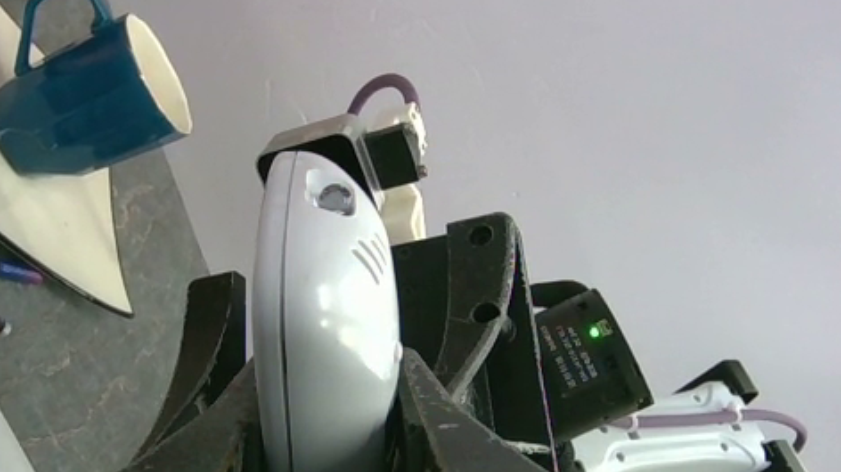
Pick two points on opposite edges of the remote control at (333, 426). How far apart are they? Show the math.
Physical size ≈ 1.8 cm
Endpoints: (261, 429), (386, 424)
Apparent size = sqrt((386 - 261)^2 + (429 - 424)^2) = 125 px
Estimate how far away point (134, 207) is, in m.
0.664
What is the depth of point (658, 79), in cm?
78.8
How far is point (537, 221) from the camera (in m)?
0.810
